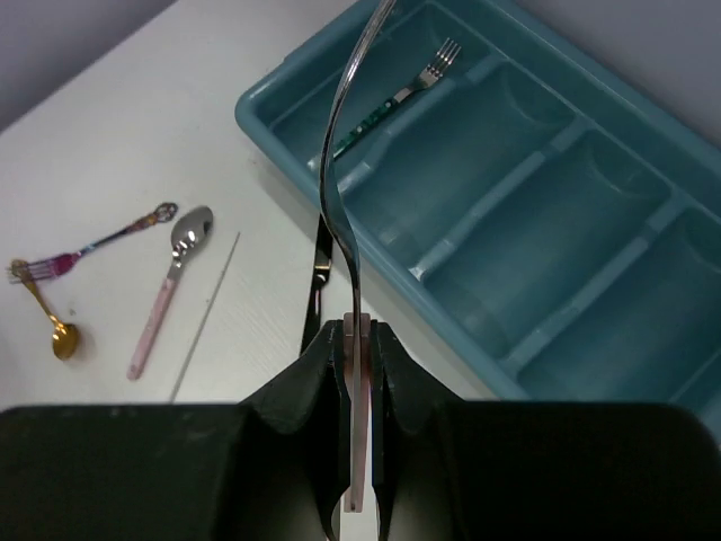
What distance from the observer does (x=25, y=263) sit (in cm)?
53.5

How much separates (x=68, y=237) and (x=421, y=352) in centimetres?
44.7

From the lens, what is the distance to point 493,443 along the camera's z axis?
0.106 feet

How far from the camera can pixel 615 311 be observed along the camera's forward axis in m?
0.44

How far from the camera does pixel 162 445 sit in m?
0.03

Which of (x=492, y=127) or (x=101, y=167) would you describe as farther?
(x=101, y=167)

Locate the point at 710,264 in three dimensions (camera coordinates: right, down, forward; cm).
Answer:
(34.7, -0.4, 43.0)

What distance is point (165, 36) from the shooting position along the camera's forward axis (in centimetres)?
61.4

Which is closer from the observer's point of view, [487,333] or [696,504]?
[696,504]

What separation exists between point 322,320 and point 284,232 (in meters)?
0.11

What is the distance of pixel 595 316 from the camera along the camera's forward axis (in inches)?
17.17

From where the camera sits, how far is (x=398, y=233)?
1.590ft

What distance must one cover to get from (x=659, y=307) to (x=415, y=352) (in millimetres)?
244

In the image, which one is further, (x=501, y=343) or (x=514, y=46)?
(x=514, y=46)

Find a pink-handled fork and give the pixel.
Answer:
(357,395)

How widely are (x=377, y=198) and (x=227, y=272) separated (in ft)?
0.62

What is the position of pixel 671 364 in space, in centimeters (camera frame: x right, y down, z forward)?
(28.8, 8.8, 40.1)

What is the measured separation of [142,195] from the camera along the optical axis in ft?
1.79
